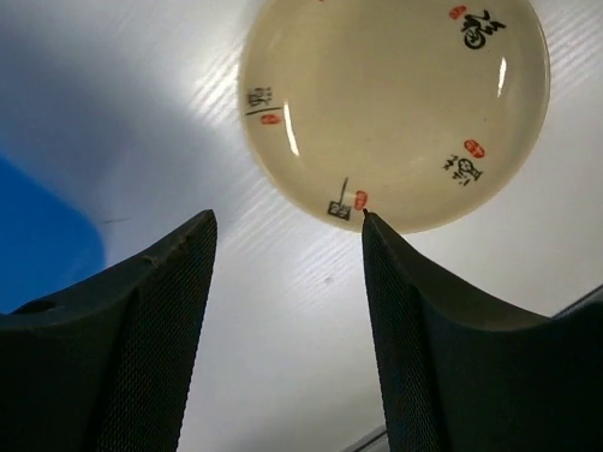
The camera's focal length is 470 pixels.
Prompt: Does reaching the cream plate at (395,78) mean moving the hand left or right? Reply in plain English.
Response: Relative to my fingers, the cream plate at (395,78) is on my right.

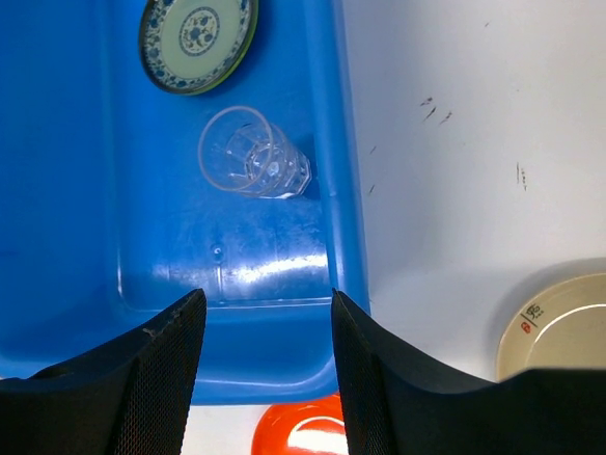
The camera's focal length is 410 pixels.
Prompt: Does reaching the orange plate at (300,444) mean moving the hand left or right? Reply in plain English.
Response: Relative to my fingers, the orange plate at (300,444) is on my right.

